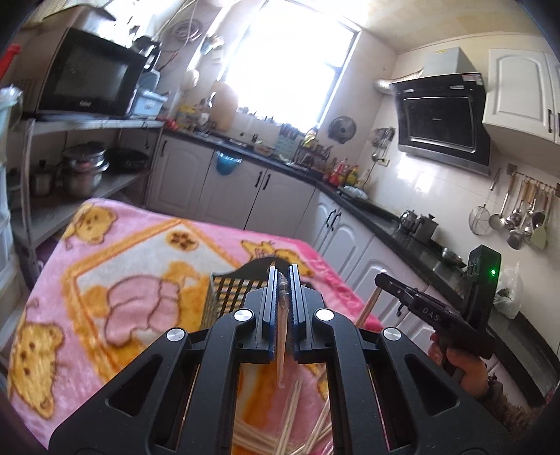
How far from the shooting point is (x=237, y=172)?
1.508 meters

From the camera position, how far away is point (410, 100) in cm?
118.7

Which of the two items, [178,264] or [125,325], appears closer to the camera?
[125,325]

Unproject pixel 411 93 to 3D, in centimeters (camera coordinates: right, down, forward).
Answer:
(94.7, -93.5, 112.9)

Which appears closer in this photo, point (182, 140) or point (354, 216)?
point (354, 216)

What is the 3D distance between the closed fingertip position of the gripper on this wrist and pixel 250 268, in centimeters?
17.2

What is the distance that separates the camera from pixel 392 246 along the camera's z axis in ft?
2.602

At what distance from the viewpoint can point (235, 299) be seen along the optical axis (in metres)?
0.300

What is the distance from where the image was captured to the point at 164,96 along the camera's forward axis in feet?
3.634

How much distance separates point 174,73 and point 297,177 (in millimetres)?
1369

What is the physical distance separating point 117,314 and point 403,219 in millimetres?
1391

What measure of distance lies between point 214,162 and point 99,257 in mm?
1234

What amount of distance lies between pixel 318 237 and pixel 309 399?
1.216 m

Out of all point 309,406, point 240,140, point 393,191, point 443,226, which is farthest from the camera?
point 240,140

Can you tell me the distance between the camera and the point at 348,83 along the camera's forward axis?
73.42 inches

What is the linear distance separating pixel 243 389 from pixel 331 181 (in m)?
1.814

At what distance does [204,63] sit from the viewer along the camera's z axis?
5.048 ft

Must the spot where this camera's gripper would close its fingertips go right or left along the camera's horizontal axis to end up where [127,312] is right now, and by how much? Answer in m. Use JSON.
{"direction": "left", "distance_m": 0.243}

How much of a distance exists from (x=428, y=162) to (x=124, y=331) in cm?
179.7

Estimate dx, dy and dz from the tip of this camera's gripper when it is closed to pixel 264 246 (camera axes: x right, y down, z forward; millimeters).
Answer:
(-47, 39, 553)

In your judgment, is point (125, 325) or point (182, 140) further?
point (182, 140)

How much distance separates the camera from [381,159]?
5.953 feet

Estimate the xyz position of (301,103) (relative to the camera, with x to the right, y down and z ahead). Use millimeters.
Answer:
(229, -1241, 1982)

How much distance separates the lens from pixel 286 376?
0.286 metres

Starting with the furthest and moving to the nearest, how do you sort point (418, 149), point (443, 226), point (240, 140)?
1. point (240, 140)
2. point (418, 149)
3. point (443, 226)

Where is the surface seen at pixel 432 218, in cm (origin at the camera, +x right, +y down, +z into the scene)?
(92.5, -2.8, 107.2)

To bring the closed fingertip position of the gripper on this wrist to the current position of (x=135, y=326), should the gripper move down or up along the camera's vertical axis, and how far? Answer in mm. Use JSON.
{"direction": "down", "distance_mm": 124}
